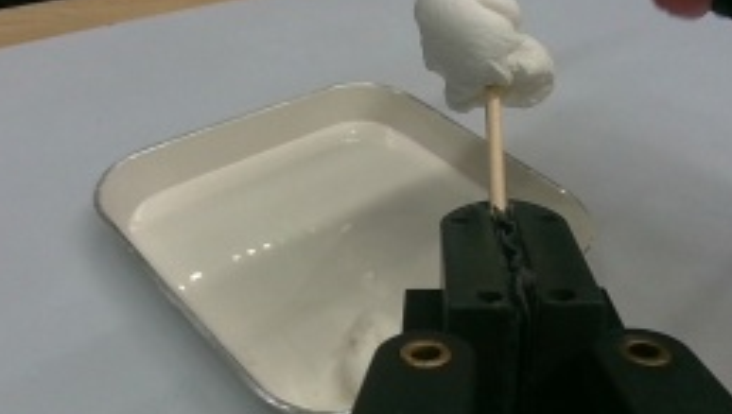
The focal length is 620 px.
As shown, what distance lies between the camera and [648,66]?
15.46 inches

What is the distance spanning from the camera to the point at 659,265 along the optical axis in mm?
247

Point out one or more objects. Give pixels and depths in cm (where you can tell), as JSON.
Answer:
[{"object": "thin wooden skewer", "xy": [492, 157]}, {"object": "white tray", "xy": [123, 185], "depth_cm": 24.9}]

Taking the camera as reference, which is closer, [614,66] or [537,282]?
[537,282]

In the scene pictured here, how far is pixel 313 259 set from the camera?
23.9cm

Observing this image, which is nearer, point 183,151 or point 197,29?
point 183,151

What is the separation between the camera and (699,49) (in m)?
0.420

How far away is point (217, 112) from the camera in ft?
1.046

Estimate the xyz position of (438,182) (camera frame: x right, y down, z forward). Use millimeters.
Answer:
(33, -11, 279)

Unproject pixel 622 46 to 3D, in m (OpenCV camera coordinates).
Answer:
(0.179, -0.112, 0.415)

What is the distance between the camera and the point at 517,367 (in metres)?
0.078

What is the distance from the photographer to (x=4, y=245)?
0.790 ft

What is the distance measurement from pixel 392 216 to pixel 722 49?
0.321 m

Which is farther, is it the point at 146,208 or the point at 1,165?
the point at 1,165

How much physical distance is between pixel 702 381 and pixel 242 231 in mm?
205

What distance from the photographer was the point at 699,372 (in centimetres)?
6.5

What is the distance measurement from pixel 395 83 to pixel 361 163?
0.083 meters

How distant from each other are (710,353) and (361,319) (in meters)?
0.129
